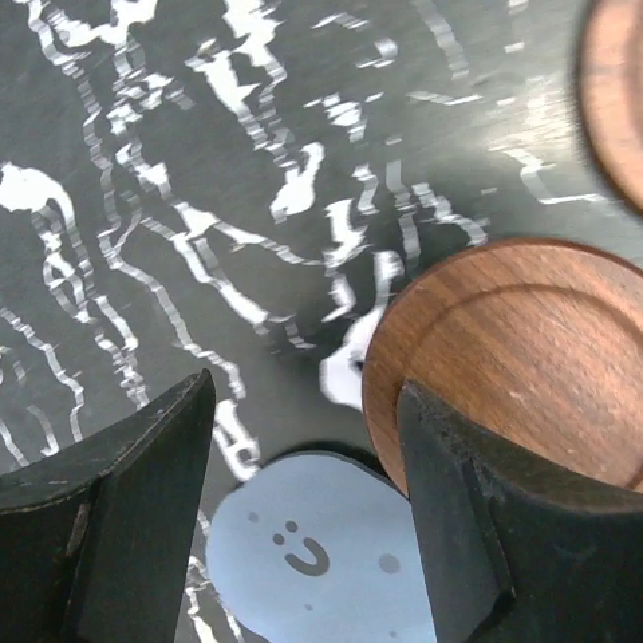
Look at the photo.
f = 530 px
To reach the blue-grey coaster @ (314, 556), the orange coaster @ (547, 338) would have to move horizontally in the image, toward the left.
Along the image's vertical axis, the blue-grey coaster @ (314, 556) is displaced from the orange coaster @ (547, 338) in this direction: down.
